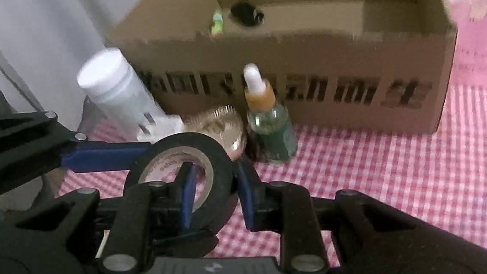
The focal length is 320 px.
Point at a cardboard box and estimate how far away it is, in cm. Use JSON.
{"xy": [355, 40], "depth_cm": 18.7}
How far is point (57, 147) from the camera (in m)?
0.16
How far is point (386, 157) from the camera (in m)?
0.23
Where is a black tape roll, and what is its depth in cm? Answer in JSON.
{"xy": [212, 210], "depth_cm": 13.5}
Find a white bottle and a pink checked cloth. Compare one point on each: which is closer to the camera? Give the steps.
White bottle: pixel (108, 79), depth ≈ 27.9 cm
Pink checked cloth: pixel (476, 179), depth ≈ 18.0 cm
Compare the depths: 18.0 < 27.9
Answer: pink checked cloth
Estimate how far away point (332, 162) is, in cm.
25.0
